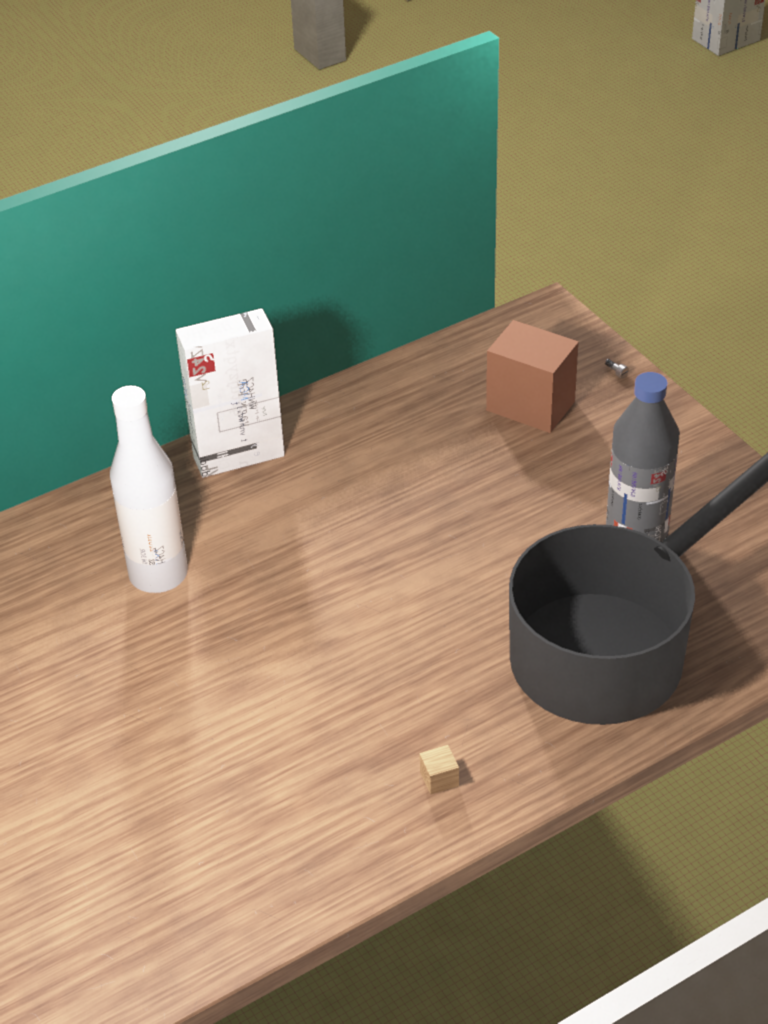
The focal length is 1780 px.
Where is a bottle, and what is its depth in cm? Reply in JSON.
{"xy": [644, 461], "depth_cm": 170.2}
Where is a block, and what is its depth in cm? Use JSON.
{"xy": [531, 376], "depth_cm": 189.5}
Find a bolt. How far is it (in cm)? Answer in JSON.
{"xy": [619, 369], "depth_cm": 198.7}
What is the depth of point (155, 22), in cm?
424.8
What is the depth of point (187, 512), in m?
1.86
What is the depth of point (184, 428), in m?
2.15
